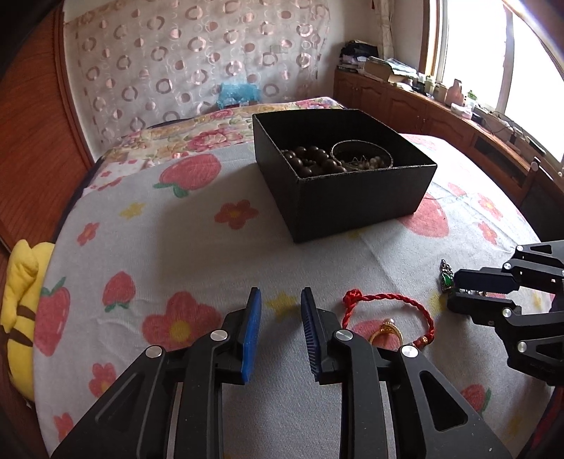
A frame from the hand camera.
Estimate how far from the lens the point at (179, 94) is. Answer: 138.3 cm.
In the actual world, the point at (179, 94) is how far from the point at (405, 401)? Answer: 206.6 cm.
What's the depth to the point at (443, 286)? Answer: 12.8 cm.
